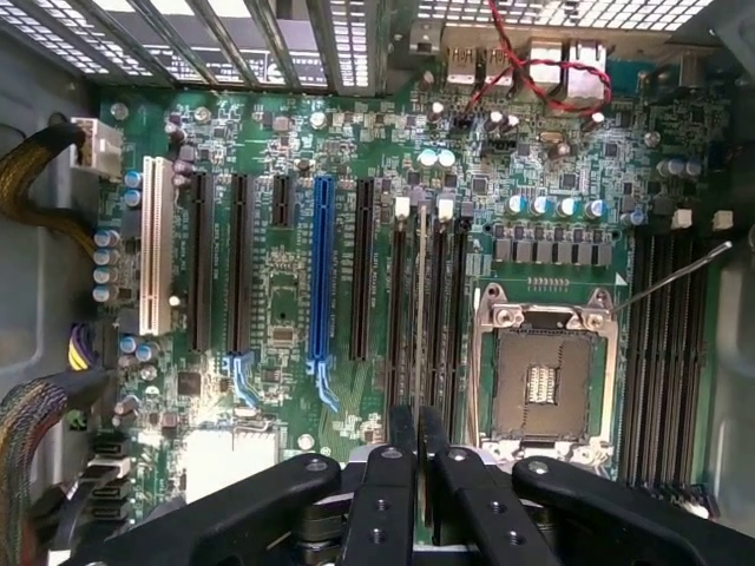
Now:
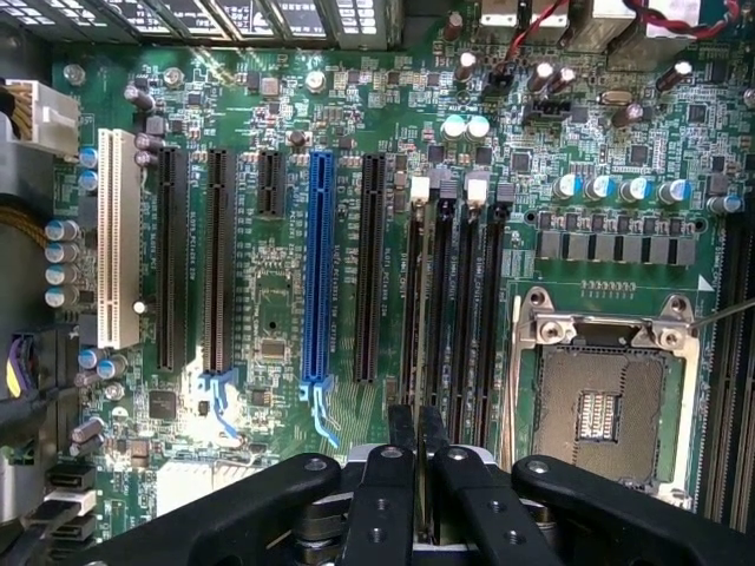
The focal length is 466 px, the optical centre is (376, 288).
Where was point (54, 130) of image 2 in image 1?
[107, 157]
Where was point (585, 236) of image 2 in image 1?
[529, 243]
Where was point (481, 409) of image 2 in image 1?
[451, 381]
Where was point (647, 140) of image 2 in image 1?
[574, 170]
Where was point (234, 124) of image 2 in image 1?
[251, 153]
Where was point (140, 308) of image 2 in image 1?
[175, 301]
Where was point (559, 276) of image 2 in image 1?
[510, 274]
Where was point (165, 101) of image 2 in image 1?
[195, 134]
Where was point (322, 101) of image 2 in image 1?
[323, 136]
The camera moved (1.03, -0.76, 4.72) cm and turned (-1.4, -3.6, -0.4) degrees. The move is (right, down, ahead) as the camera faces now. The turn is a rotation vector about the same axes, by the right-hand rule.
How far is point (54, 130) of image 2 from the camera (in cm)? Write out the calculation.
Same point in image 1: (107, 157)
Lens distortion: small
Corrected for the turn = (107, 157) rotated by (1.4, 3.6, 0.4) degrees = (144, 147)
Disparity in x = 144 - 54 = 90 px
Pixels from centre = 144 - 376 = -232 px
Depth = (focal length · move right - pixels from centre · move ahead) / disparity = (466 · 1.03 - (-232) · 4.72) / 90 = (479.98 - (-1095.04)) / 90 = 1575.02 / 90 = 17.5 cm
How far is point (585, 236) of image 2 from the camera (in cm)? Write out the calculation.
Same point in image 1: (529, 243)
Lens distortion: small
Corrected for the turn = (529, 243) rotated by (1.4, 3.6, 0.4) degrees = (563, 231)
Disparity in x = 563 - 585 = -22 px
Pixels from centre = 563 - 376 = 187 px
Depth = (focal length · move right - pixels from centre · move ahead) / disparity = (466 · 1.03 - 187 · 4.72) / (-22) = (479.98 - 882.64) / (-22) = -402.66 / (-22) = 18.3 cm
